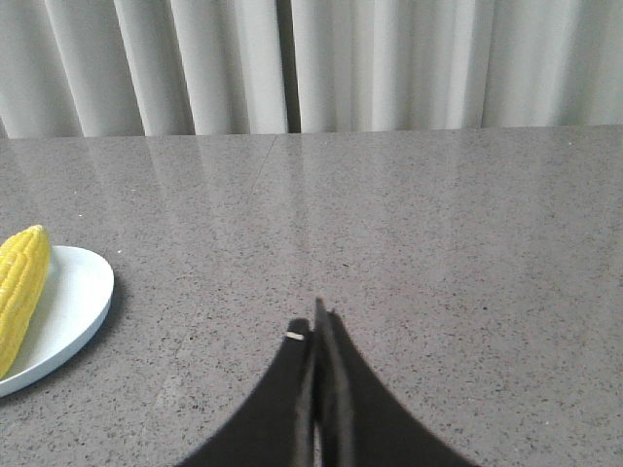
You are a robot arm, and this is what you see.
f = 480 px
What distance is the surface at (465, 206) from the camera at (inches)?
20.9 inches
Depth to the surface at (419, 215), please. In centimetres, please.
52.1 centimetres
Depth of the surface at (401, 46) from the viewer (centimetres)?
69.7 centimetres
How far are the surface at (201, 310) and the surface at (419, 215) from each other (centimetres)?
25.5 centimetres
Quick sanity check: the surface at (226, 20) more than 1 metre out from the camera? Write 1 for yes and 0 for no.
0
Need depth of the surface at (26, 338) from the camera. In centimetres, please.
38.4 centimetres
